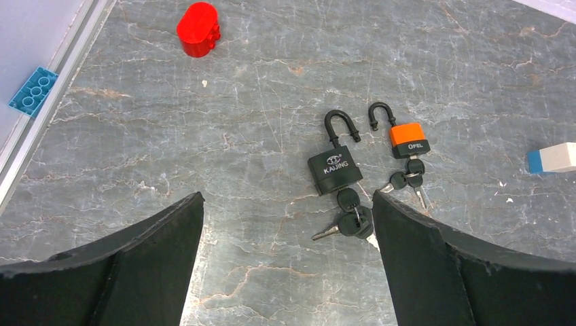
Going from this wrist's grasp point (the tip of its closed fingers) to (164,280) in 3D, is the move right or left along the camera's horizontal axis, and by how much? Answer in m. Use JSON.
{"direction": "left", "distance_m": 0.043}

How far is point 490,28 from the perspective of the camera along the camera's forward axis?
478mm

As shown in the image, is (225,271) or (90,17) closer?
(225,271)

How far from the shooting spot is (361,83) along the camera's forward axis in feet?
1.372

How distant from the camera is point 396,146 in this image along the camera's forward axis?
38.5cm

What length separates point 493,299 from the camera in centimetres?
6.1

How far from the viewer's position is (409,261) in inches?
4.12

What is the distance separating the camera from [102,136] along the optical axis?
349mm

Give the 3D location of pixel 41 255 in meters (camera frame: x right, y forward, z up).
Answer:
(-0.270, 0.312, -0.098)

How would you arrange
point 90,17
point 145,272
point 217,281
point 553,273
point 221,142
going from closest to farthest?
point 553,273
point 145,272
point 217,281
point 221,142
point 90,17

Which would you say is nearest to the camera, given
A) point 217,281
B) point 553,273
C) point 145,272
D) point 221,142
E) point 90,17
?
point 553,273

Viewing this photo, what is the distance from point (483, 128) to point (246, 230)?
1.223 ft

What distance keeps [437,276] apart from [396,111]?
36.5cm

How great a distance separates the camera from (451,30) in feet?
1.525

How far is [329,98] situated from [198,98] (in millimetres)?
174

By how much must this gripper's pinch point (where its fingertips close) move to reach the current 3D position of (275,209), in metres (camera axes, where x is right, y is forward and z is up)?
(-0.019, 0.211, -0.037)

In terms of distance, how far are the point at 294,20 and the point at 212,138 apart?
21.1 centimetres

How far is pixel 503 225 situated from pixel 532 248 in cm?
4.9

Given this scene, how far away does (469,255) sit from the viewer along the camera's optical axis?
0.074 meters

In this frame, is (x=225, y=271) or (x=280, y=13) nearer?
(x=225, y=271)

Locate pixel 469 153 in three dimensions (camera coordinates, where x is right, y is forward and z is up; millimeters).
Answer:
(254, 419, 16)

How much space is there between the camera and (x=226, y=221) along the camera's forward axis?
34.9 cm

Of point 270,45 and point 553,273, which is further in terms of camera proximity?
point 270,45

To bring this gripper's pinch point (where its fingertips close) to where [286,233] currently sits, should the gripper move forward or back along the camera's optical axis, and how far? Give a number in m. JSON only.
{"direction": "forward", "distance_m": 0.207}

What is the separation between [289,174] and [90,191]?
0.231 metres

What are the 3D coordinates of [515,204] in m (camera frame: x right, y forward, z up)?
(0.316, 0.413, -0.056)

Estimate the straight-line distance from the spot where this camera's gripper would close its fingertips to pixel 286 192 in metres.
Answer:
0.219
